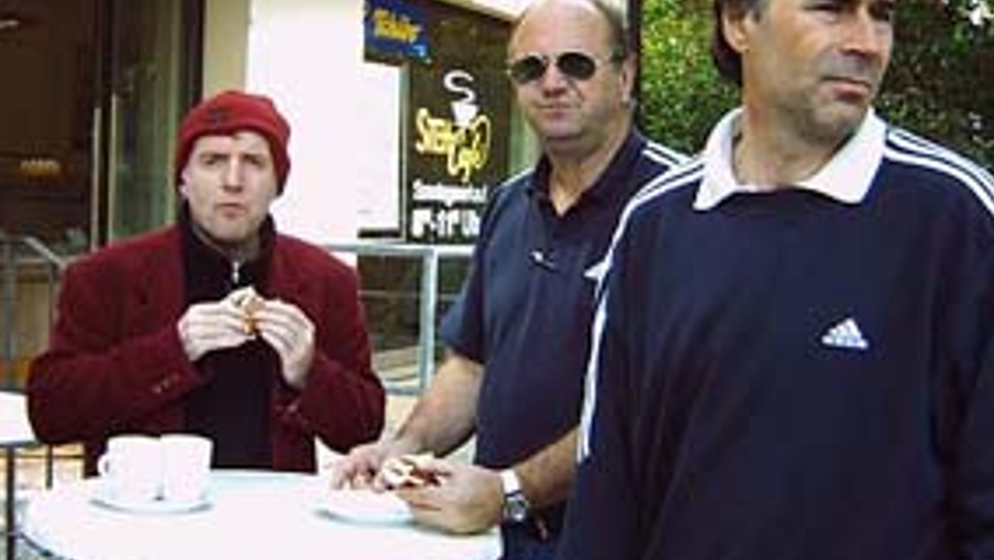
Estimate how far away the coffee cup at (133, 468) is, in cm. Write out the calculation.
Endpoints: (129, 435), (129, 510)
Actual size ≈ 11.2 cm
Size in pixels = 510 - 435 = 75 px
Focal length ≈ 1680 px
Distance from the camera = focal length · actual size / size in pixels = 1680 · 11.2 / 75 = 250.9 cm
